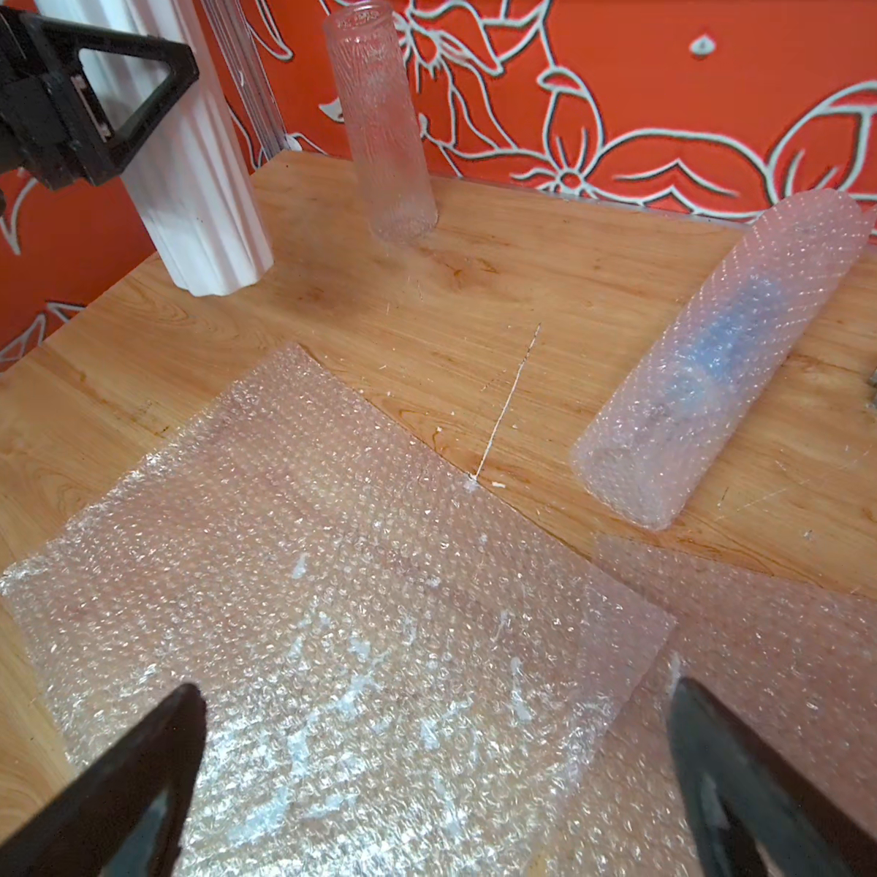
<question>How far do I shift left or right to line up with the rolled bubble-wrap tube near (725, 357)? Measure in inches.</question>
<answer>right by 7.6 inches</answer>
<question>Robot, how far forward along the gripper's axis is the rolled bubble-wrap tube near (725, 357) from your fingertips? Measure in inches.</question>
<answer>10.2 inches</answer>
